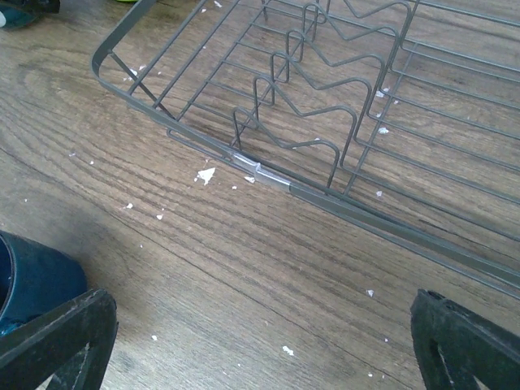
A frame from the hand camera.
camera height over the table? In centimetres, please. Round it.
27 centimeters
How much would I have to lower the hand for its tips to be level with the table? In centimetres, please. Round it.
17 centimeters
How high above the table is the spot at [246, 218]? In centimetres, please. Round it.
0 centimeters
